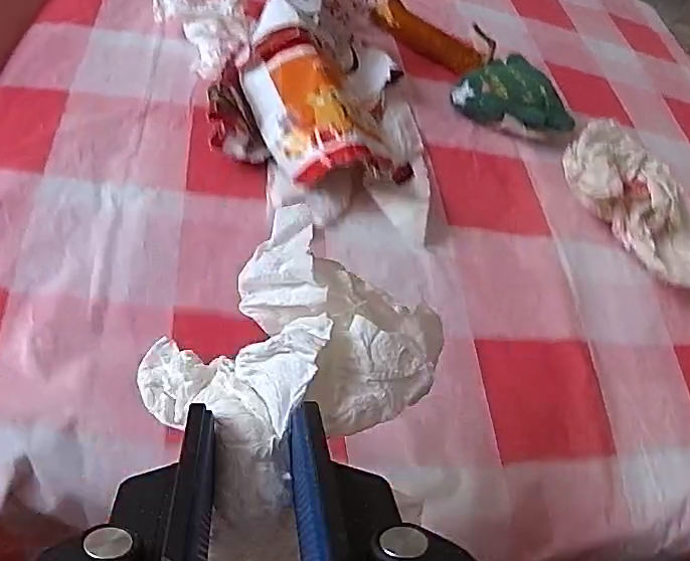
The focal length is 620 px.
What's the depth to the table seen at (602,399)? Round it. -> 23 cm
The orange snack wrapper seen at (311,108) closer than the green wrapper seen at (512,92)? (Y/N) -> Y
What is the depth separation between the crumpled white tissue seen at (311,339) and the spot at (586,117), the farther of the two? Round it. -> 23 cm
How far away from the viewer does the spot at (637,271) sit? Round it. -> 29 cm
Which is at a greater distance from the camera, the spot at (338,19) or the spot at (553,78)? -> the spot at (553,78)
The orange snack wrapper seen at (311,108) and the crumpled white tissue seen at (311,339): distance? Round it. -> 14 cm
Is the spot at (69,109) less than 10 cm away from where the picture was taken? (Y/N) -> N
